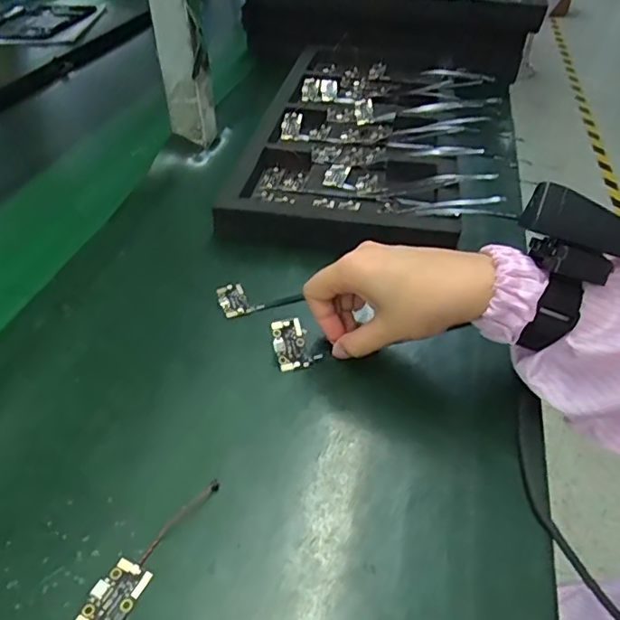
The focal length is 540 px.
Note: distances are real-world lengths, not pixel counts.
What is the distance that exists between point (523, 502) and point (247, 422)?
0.173 m

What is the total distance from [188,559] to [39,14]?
1.288 metres

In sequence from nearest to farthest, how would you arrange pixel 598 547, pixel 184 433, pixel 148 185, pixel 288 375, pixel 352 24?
pixel 184 433 → pixel 288 375 → pixel 148 185 → pixel 352 24 → pixel 598 547

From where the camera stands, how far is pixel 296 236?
18.88 inches

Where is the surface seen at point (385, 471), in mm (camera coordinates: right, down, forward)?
(45, 97, 325)

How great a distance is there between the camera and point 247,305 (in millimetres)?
434

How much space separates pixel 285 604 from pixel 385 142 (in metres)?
0.505

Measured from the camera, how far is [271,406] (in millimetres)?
363

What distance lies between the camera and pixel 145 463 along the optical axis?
12.97 inches

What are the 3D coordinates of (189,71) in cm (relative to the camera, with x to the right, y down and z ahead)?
(-12.4, -24.5, 55.6)

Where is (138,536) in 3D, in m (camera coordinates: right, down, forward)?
(-0.094, 0.124, 0.296)

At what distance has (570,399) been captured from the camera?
0.328 meters

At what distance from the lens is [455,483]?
322 mm

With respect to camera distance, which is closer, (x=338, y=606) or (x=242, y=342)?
(x=338, y=606)

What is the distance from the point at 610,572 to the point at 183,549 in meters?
1.028

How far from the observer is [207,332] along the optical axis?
16.31 inches

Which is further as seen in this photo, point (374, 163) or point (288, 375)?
point (374, 163)

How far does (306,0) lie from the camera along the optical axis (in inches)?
30.70

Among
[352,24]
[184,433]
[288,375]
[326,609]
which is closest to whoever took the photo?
[326,609]

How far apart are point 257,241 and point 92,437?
0.222 m

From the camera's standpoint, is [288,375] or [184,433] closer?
[184,433]

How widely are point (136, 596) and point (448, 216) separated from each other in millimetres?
372

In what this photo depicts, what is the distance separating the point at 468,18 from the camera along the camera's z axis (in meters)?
0.794
